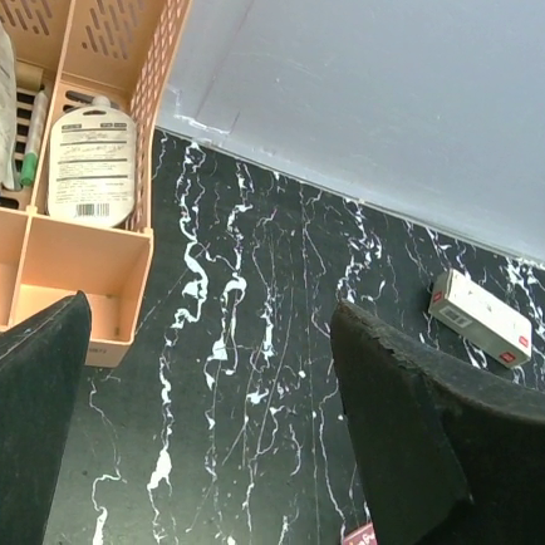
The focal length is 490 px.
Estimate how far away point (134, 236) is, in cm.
34.5
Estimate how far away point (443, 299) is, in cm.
53.4
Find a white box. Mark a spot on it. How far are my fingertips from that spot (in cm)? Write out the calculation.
Where the fingertips would meet: at (207, 309), depth ≈ 14.9 cm
White box: at (464, 305), depth ≈ 53.3 cm
Ahead = object depth - fingertip depth = 53.3 - 14.9 = 38.4 cm
Right of the fingertips ≈ 27.5 cm
Down from the fingertips ≈ 4.5 cm
Straight-line distance = √(ahead² + right² + down²) = √(38.4² + 27.5² + 4.5²) = 47.4 cm
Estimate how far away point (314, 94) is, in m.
0.552
